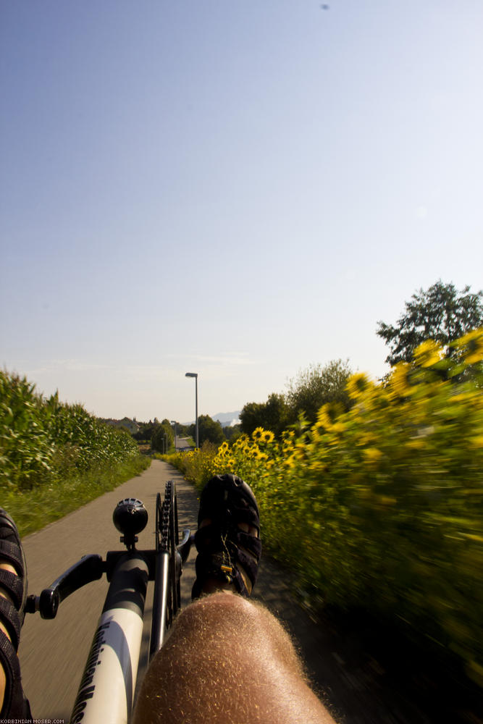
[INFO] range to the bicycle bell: 73 centimetres
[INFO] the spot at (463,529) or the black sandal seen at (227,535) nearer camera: The spot at (463,529)
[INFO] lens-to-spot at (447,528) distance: 61 centimetres
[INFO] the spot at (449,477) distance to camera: 62 centimetres
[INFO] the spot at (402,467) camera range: 67 centimetres
